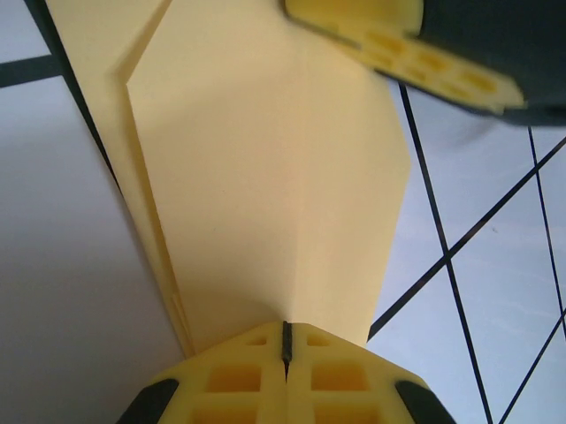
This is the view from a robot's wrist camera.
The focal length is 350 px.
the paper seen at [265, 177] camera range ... 9.1 centimeters.
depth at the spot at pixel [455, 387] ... 14.8 centimeters.
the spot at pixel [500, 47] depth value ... 6.5 centimeters.
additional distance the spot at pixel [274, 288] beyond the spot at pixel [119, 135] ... 2.2 centimeters.
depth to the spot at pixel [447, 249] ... 14.4 centimeters.
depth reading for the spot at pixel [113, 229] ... 7.2 centimeters.
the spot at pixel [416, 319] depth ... 13.2 centimeters.
